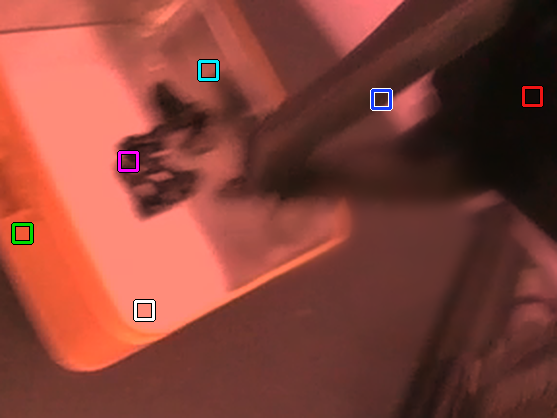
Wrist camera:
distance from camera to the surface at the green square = 0.32 metres.
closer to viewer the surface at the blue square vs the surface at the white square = The surface at the blue square.
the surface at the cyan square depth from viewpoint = 0.48 metres.
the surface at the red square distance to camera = 0.18 metres.
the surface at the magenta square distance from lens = 0.42 metres.
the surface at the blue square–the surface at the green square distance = 0.22 metres.
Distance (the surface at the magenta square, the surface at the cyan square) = 0.09 metres.
